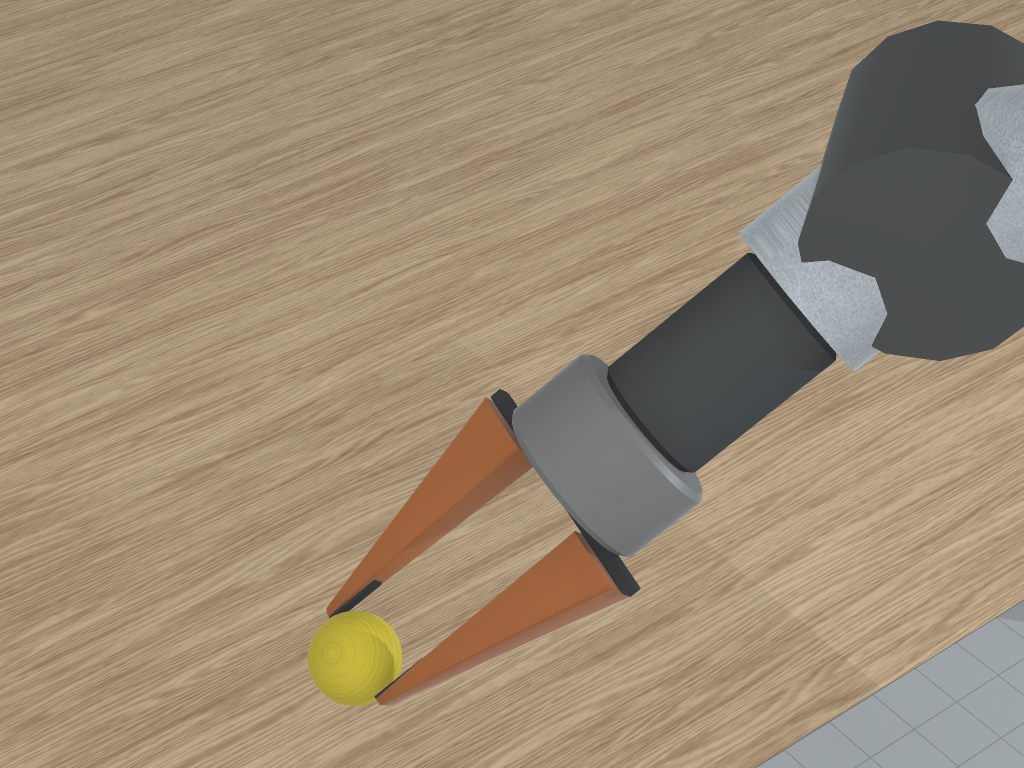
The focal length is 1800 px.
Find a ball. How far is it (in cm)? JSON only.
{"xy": [354, 657], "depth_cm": 74.1}
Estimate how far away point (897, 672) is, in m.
2.255
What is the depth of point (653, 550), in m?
2.452
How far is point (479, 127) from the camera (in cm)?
338.8
